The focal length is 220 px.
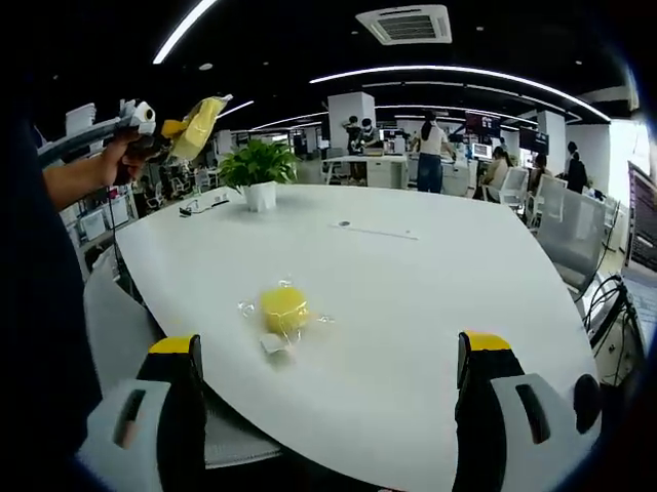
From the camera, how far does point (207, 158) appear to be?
5.557m

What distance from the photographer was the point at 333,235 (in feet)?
2.203

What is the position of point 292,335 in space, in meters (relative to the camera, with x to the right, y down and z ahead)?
(-0.059, 0.144, 0.310)

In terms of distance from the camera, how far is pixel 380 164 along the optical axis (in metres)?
3.160

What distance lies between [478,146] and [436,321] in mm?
3350

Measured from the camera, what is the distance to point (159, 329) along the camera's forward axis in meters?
0.304

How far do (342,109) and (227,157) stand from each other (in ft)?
17.840

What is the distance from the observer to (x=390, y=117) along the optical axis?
228.57 inches

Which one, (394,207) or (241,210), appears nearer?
(394,207)

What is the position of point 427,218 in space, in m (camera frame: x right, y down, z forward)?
(0.368, -0.090, 0.758)

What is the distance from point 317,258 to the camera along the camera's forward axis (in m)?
0.536

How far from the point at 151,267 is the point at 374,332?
0.696m

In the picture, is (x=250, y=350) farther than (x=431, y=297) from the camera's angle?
No

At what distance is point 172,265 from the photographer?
53.4cm

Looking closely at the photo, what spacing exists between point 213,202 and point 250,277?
1095 millimetres

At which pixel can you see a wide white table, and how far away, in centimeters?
(431,297), 36.5 centimeters

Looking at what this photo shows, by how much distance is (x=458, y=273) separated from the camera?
0.425 m

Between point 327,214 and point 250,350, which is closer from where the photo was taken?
point 250,350

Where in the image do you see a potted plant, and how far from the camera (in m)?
(259, 166), 0.845 m

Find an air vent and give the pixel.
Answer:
(401,23)
